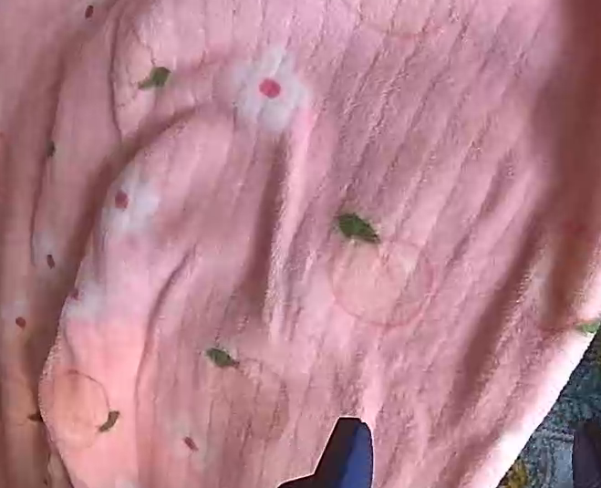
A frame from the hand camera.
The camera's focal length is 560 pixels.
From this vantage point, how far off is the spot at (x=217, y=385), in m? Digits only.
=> 0.277
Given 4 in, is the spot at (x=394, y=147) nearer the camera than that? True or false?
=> false
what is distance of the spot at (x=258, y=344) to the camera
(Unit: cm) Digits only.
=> 25.6
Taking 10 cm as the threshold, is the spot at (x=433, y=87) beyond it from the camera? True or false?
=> true
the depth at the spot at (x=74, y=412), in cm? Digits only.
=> 29.2
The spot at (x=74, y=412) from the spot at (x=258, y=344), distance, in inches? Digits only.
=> 5.0
